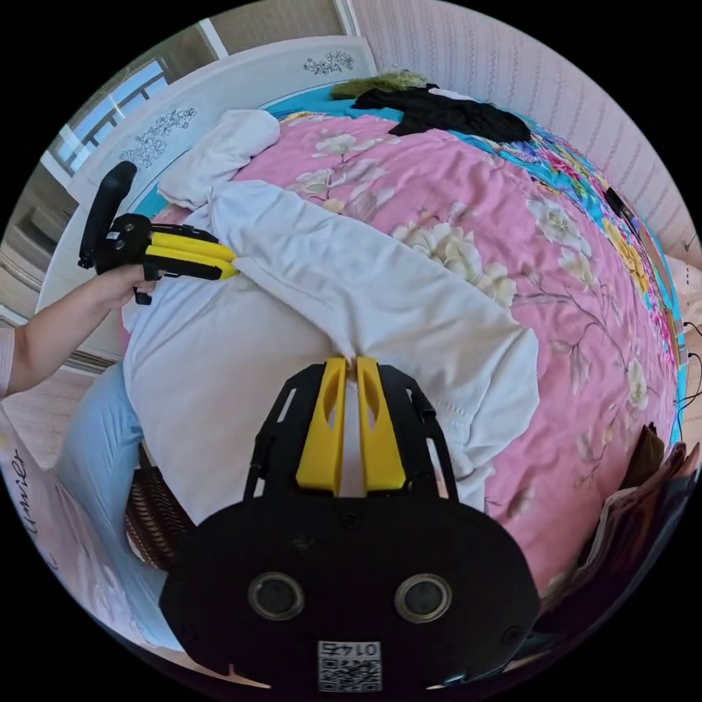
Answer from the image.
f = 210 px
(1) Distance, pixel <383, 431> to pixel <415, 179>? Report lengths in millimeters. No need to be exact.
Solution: 394
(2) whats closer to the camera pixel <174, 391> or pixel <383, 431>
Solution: pixel <383, 431>
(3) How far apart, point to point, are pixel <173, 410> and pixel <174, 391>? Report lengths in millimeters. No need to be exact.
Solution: 29
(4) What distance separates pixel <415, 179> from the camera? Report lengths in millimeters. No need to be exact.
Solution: 262
